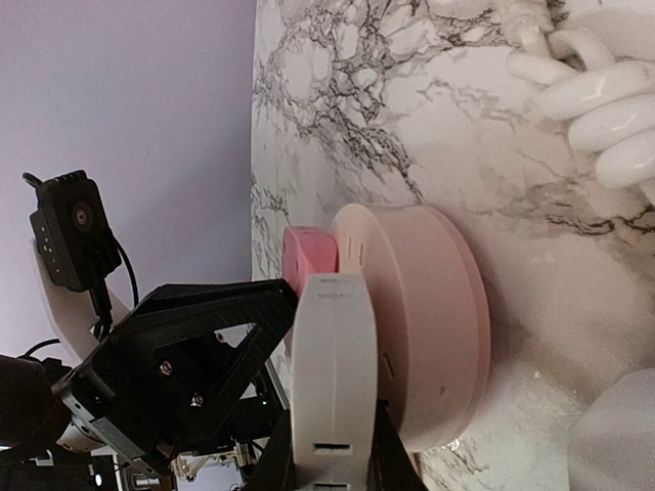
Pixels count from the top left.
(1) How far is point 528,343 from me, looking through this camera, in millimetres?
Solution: 92 millimetres.
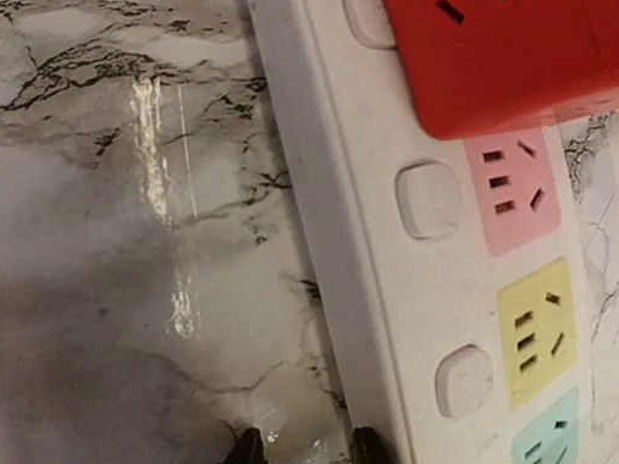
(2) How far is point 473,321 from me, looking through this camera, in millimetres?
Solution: 85 millimetres.
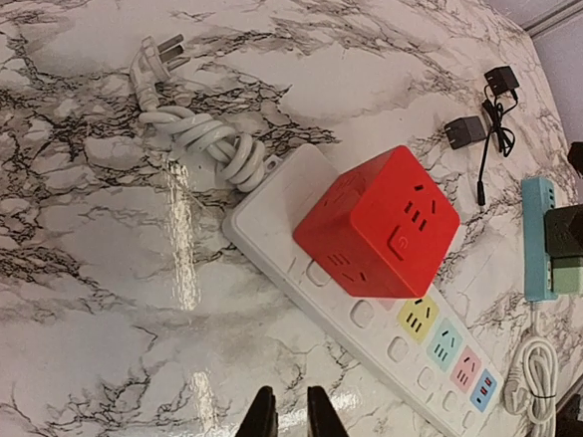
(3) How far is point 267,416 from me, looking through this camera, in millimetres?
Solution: 74 millimetres.
